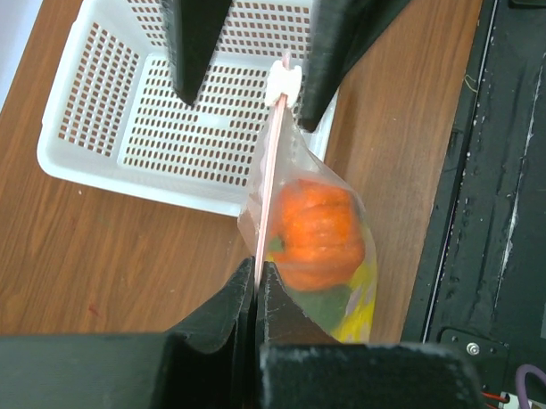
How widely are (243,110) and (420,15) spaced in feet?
0.90

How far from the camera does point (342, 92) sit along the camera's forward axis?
0.47 meters

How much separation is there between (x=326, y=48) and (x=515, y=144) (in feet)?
1.33

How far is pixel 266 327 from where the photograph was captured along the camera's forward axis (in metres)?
0.08

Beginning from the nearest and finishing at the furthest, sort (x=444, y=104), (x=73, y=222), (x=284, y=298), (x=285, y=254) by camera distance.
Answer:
(x=284, y=298), (x=285, y=254), (x=444, y=104), (x=73, y=222)

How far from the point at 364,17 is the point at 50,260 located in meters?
0.56

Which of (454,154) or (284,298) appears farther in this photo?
(454,154)

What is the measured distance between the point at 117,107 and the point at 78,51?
0.09 meters

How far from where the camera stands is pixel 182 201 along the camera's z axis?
0.38m

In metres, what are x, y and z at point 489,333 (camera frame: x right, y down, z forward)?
(0.244, 0.146, 0.381)

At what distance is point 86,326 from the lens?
0.49 m

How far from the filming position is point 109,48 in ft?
1.60

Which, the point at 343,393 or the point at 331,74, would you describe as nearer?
the point at 343,393

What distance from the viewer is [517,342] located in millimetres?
373

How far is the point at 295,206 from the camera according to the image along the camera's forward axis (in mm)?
210

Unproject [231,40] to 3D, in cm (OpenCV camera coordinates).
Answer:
(-5.7, -22.5, 47.8)

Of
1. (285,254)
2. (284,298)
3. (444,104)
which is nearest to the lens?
(284,298)

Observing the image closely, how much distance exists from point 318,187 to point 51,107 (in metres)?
0.39

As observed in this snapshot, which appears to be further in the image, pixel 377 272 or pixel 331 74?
pixel 377 272

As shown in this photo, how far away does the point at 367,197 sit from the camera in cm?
44.1

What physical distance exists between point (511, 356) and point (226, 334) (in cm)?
42.7

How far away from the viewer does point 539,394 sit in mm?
357

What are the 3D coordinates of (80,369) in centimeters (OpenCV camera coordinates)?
(-1.8, 1.5, 3.2)
